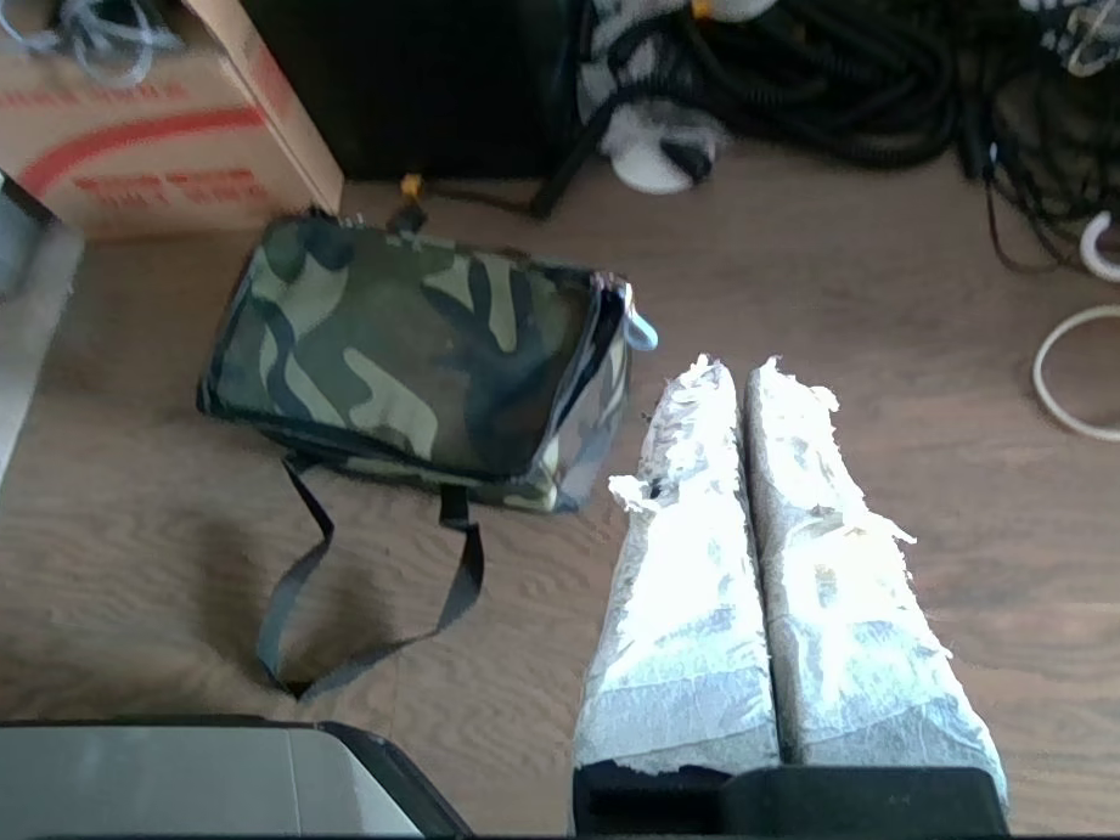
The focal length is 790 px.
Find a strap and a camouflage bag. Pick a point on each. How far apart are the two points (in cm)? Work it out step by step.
Strap: at (465, 591), depth ~ 66.5 cm
Camouflage bag: at (421, 356), depth ~ 63.0 cm
Difference across the image ~ 19.6 cm
Depth difference = 66.5 - 63.0 = 3.5 cm
Distance = sqrt(difference across the image**2 + depth difference**2) = sqrt(19.6**2 + 3.5**2) = 19.9 cm
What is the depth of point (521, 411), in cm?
61.0
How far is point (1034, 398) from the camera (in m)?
0.755
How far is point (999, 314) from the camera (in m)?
0.796
